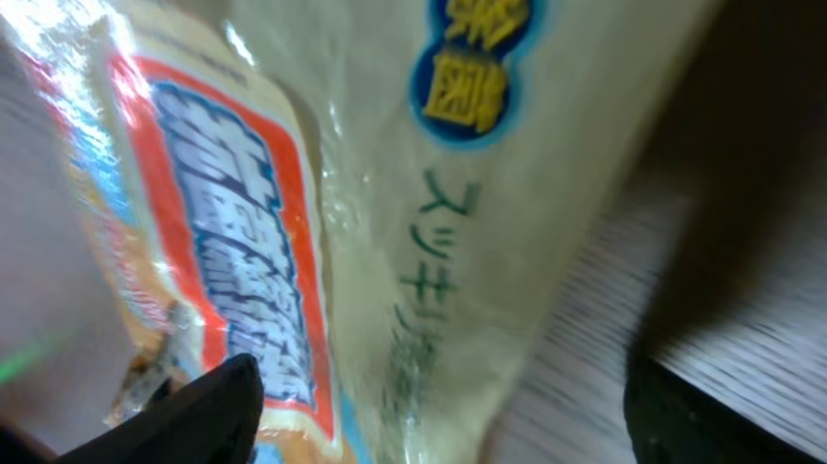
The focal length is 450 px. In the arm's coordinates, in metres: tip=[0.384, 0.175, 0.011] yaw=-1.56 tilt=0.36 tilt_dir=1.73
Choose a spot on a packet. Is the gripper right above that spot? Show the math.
Packet: pixel (399, 107)
Going straight down, the gripper lands at: (476, 306)
Gap right in the picture ~ -0.019 m
Gap up in the picture ~ 0.049 m
Picture right, in the arm's axes = (cos(yaw), sin(yaw)) = (cos(-1.56), sin(-1.56)) = (0.011, -1.000)
Picture up, in the arm's axes = (-sin(yaw), cos(yaw)) = (1.000, 0.011)
Move = gap right * picture right + gap up * picture up = -0.019 * (0.011, -1.000) + 0.049 * (1.000, 0.011) = (0.049, 0.020) m
Goal = tip + move = (0.384, 0.175) + (0.049, 0.020) = (0.433, 0.195) m
Distance to move = sqrt(0.049**2 + 0.020**2) = 0.053 m
Lined up (within 0.02 m)? 0.053 >= 0.02, so no
